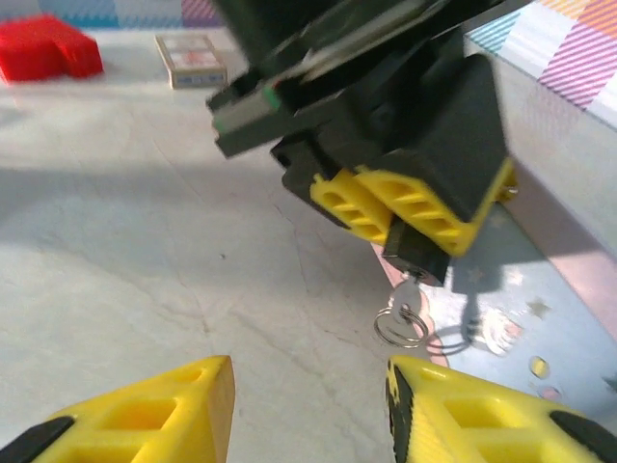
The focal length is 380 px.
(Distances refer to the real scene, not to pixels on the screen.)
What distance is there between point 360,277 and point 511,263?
0.125 m

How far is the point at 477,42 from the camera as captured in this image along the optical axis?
65.1 cm

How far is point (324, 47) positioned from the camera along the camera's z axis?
9.3 centimetres

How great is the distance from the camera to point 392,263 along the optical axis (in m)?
0.141

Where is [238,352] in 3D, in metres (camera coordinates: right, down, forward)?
(-0.037, 0.067, 0.211)

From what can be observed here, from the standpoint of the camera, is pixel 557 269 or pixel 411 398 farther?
pixel 557 269

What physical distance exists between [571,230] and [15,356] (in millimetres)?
257

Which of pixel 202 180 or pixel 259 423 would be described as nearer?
pixel 259 423

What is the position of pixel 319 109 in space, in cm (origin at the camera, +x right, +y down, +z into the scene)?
(0.4, -3.2, 9.9)

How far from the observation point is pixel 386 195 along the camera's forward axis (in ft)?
0.395

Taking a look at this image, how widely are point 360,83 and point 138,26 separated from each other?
0.566 metres

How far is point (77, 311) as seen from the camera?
0.213 metres

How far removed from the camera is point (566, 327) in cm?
12.8

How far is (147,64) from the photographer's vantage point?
414 mm

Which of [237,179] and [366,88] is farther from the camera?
[237,179]

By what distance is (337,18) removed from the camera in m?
0.086

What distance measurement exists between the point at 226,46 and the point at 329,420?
17.64 inches
